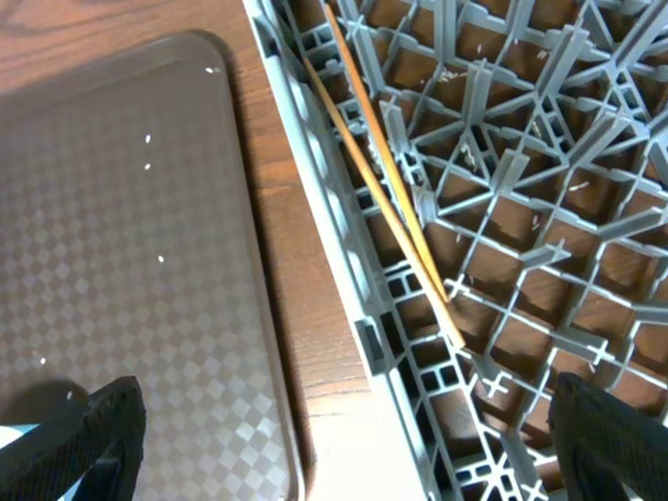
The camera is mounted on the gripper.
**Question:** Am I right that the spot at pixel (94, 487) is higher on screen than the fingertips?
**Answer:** No

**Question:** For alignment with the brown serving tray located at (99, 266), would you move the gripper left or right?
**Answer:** Left

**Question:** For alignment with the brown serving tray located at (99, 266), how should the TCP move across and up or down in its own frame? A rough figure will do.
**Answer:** 21 centimeters to the left, then 10 centimeters down

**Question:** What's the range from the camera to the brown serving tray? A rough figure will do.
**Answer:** 38 centimeters

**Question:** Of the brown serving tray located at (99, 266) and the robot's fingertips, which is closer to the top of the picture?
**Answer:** The brown serving tray located at (99, 266)

